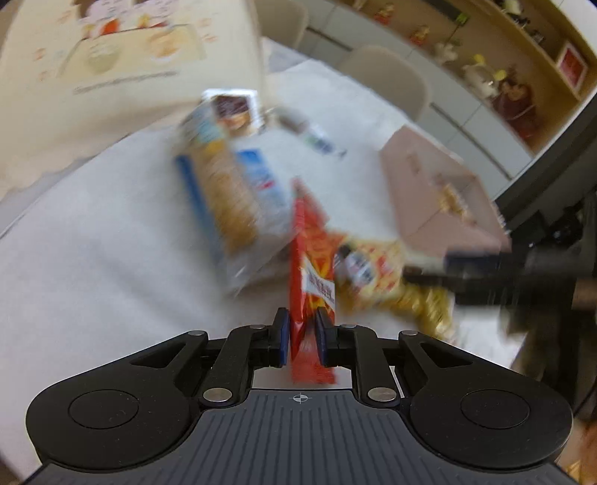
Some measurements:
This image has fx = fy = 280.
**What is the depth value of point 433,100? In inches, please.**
about 42.9 inches

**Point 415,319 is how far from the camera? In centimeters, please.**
about 25.7 centimeters

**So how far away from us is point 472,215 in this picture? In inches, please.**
about 17.3 inches

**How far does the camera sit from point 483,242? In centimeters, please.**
about 29.2 centimeters

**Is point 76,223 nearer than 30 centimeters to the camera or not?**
yes

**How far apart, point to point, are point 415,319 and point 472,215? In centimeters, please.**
about 30.0 centimeters

